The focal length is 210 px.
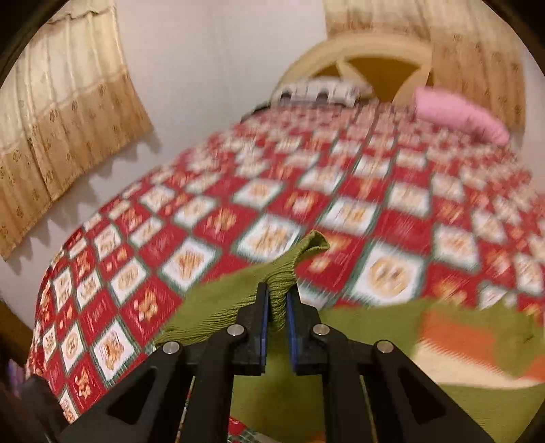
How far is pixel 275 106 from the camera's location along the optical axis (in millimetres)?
1226

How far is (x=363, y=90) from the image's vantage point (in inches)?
40.43

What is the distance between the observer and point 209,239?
32.9 cm

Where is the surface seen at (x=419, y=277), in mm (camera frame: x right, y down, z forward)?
(178, 54, 207)

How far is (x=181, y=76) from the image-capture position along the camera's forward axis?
4.020ft

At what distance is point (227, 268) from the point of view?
0.282 meters

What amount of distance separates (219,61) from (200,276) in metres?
2.067

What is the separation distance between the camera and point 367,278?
22.7 cm

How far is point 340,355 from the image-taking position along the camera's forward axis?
0.063m

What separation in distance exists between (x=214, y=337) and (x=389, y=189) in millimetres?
389

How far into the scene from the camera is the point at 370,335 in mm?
170

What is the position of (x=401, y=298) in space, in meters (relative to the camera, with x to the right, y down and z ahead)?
(0.145, 0.074, 0.199)

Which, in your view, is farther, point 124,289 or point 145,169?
point 145,169

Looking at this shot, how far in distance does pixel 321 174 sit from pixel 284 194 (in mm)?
108

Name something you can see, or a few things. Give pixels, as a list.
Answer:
- cream headboard (358, 51)

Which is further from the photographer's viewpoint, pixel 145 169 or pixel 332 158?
pixel 145 169

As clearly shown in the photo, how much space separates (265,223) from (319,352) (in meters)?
0.273
